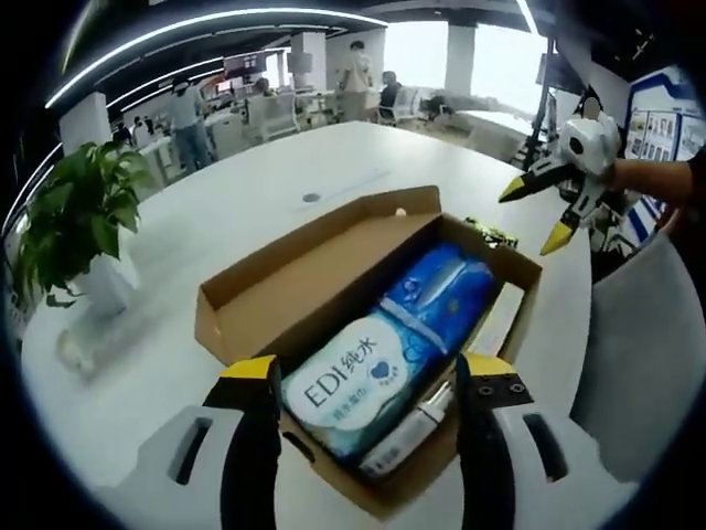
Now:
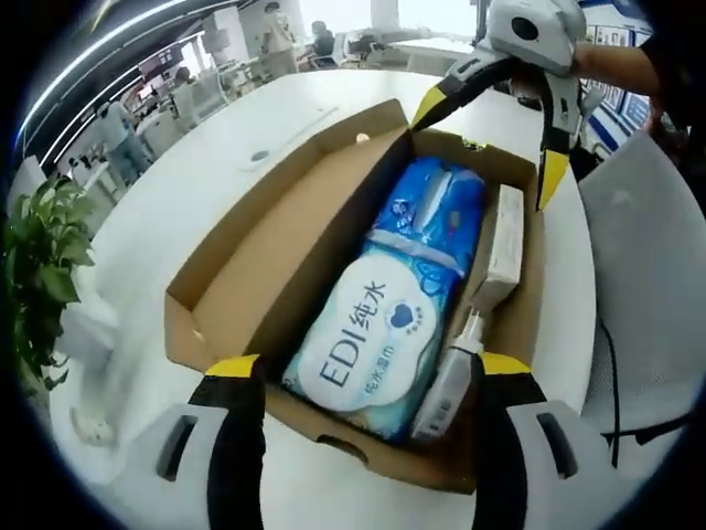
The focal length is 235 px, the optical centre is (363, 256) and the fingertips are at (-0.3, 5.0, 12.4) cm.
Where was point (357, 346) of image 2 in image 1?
[339, 381]
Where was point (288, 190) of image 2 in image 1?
[327, 240]
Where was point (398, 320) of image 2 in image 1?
[377, 372]
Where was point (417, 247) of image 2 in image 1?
[413, 321]
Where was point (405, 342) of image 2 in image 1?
[376, 390]
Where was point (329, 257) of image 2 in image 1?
[343, 308]
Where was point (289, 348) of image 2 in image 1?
[287, 367]
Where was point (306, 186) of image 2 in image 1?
[342, 241]
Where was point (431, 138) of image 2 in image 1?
[457, 228]
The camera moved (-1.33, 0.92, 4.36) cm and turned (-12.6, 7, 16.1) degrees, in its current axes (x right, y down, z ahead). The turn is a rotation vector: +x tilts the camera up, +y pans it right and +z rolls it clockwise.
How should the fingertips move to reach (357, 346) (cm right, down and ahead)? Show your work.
In image 1: (339, 381)
Lens distortion: too large to triangulate
Depth by eye: about 14.0 cm
Right of the camera: about -0.4 cm
Down from the camera: about 5.6 cm
From the fingertips = (right, down, depth) - fingertips = (-0.4, 5.6, 14.0) - (-0.3, 5.0, 12.4) = (-0.1, 0.6, 1.6) cm
Would the fingertips close on that exact spot? no
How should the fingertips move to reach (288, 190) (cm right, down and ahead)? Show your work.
In image 1: (327, 240)
Lens distortion: too large to triangulate
Depth by eye: about 29.6 cm
Right of the camera: about -10.1 cm
Down from the camera: about -8.9 cm
From the fingertips = (right, down, depth) - fingertips = (-10.1, -8.9, 29.6) - (-0.3, 5.0, 12.4) = (-9.8, -13.9, 17.2) cm
Would the fingertips close on that exact spot? no
